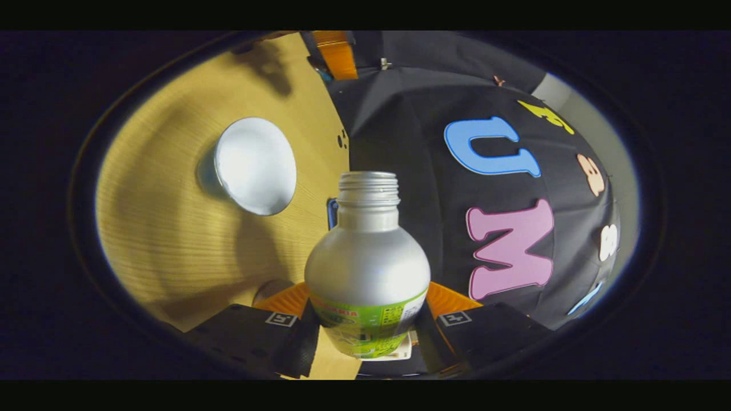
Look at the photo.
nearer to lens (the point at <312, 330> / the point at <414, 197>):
point at <312, 330>
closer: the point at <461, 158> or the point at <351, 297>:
point at <351, 297>
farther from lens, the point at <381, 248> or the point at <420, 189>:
point at <420, 189>
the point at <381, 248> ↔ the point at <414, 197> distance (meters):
0.467
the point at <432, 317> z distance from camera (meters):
0.075
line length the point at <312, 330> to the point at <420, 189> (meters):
0.507
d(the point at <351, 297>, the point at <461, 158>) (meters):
0.557
